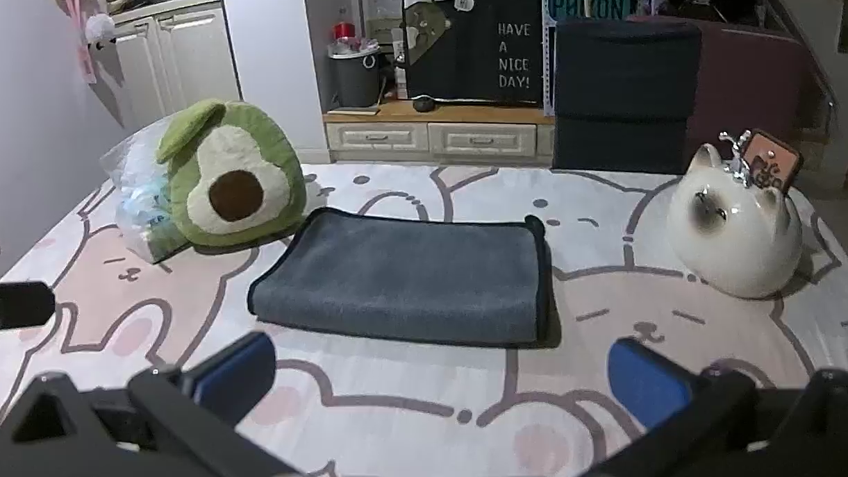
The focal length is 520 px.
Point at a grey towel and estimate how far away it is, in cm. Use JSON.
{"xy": [410, 280], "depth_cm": 54.3}
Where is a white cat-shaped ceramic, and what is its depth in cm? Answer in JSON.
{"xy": [739, 236], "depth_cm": 46.7}
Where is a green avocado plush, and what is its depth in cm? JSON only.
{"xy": [237, 183], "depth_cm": 60.6}
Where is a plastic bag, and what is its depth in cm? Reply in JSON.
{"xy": [148, 230], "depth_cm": 59.1}
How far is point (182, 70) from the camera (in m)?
2.424
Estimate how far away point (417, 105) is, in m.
2.361
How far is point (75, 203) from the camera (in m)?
1.067
